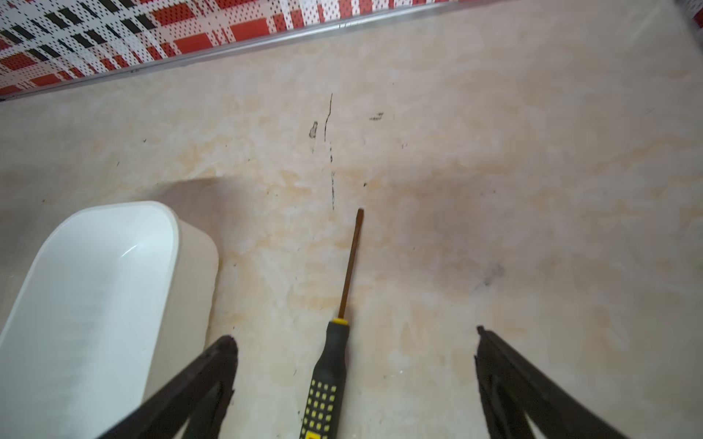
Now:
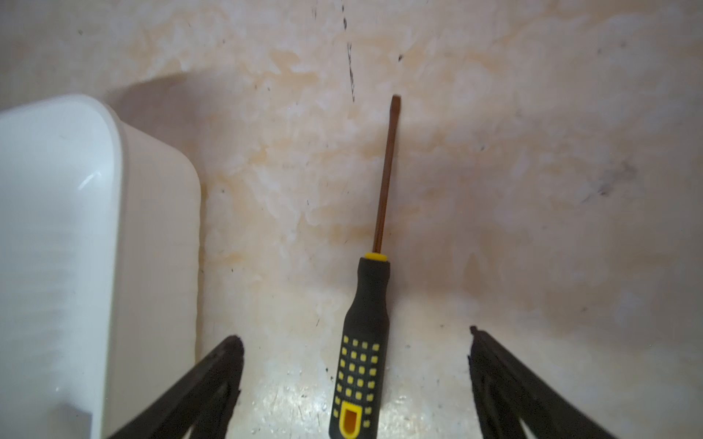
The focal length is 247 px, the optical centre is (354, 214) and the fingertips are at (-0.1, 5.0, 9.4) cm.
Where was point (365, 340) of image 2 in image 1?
[327, 383]
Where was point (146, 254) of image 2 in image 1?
[178, 313]
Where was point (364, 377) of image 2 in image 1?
[323, 412]
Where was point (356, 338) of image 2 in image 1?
[320, 381]
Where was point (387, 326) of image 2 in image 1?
[345, 376]
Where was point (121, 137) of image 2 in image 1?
[179, 231]
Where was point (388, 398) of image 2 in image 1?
[341, 436]
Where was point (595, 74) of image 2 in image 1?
[479, 207]
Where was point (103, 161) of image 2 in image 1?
[153, 241]
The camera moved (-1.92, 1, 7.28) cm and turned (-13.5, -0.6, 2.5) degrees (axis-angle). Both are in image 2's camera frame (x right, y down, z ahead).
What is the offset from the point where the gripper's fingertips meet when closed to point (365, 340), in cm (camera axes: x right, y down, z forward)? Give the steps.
Same point in image 1: (327, 383)
Lens distortion: small, but non-square pixels can throw off triangulation
Depth by eye ≈ 12.6 cm
Right of the camera ≈ 0.6 cm
Down from the camera ≈ 6.1 cm
From the fingertips = (right, down, depth) - fingertips = (0.6, 6.1, 12.6) - (-0.1, 5.0, 9.4) = (0.7, 1.1, 3.2) cm
If I closed now, would that point be between the fingertips? no
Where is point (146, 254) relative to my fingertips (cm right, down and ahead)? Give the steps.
Same point in image 1: (178, 313)
Lens distortion: small
Corrected for the turn = (178, 313) rotated by (13.5, 0.6, -2.5) degrees = (196, 257)
Disparity in x = 196 - 146 = 50 px
Pixels from centre = 196 - 354 = -158 px
Depth = (focal length * move right - pixels from centre * move ahead) / disparity = (247 * (-1.92) - (-158) * 7.28) / 50 = (-474.24 - (-1150.24)) / 50 = 676 / 50 = 13.5 cm
Right of the camera ≈ -11.4 cm
Down from the camera ≈ 2.0 cm
From the fingertips = (right, down, depth) - fingertips = (-11.4, 2.0, 13.5) - (-0.1, 5.0, 9.4) = (-11.3, -3.0, 4.1) cm
If I closed now, would that point be between the fingertips? no
